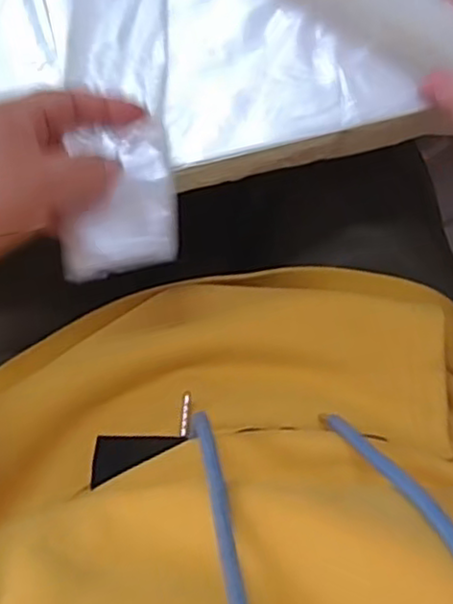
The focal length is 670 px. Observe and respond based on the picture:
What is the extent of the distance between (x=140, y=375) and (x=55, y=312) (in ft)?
0.44

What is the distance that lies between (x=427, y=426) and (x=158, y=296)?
17.4 cm

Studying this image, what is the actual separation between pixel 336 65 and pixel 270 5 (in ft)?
0.19

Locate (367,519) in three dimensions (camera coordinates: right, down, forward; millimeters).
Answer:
(47, 71, 247)

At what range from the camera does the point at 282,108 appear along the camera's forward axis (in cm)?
39.0

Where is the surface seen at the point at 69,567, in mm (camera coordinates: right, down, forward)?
(-53, 87, 245)

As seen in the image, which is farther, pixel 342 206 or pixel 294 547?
pixel 342 206

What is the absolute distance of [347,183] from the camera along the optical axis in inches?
19.76

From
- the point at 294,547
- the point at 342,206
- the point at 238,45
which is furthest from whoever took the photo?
the point at 342,206

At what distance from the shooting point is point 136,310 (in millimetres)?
433

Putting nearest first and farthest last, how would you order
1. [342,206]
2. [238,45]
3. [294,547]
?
1. [294,547]
2. [238,45]
3. [342,206]

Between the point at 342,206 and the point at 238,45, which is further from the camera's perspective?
the point at 342,206

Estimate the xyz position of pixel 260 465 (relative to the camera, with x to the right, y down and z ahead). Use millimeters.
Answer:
(14, 70, 318)

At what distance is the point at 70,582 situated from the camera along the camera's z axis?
0.777 feet

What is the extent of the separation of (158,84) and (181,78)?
0.062 feet

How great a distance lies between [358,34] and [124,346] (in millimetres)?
236

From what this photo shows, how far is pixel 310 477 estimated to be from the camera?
12.21 inches

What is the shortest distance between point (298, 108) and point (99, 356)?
18.9 centimetres

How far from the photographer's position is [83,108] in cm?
34.6

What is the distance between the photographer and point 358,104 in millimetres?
389

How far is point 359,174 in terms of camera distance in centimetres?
50.3

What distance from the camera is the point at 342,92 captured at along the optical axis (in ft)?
1.28
